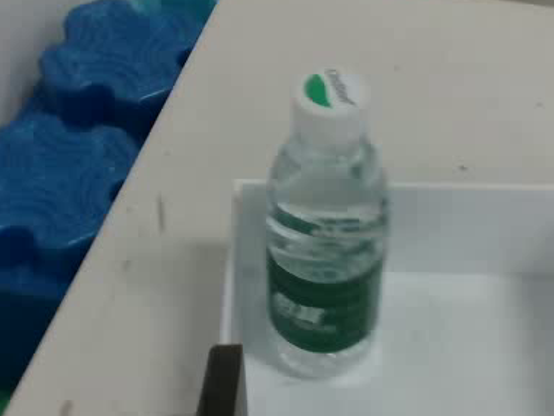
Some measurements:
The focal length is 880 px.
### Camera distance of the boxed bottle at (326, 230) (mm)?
Roughly 395 mm from the viewpoint.

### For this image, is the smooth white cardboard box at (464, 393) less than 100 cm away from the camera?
yes

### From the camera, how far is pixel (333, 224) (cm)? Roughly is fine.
Estimated at 39 cm.

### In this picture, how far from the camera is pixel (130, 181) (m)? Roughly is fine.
Approximately 0.59 m.

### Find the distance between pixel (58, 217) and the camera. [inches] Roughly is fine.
24 in or so.

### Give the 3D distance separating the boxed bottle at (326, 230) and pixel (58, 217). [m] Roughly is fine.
The distance is about 0.27 m.

